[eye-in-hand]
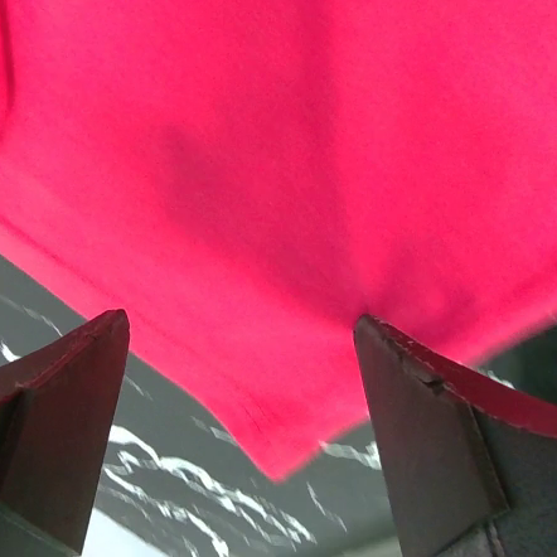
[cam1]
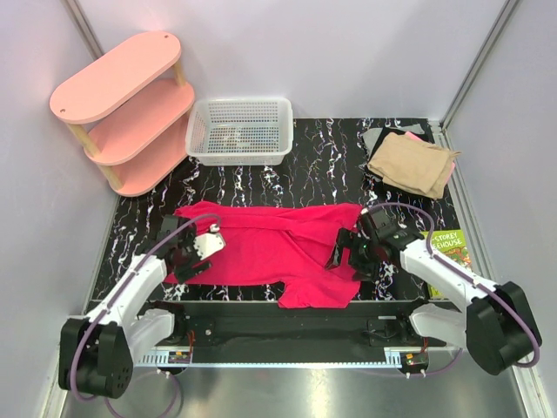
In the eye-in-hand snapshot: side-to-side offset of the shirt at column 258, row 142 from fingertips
Right 5 mm
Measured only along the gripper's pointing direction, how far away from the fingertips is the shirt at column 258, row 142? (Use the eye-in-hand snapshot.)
Approx. 29 mm
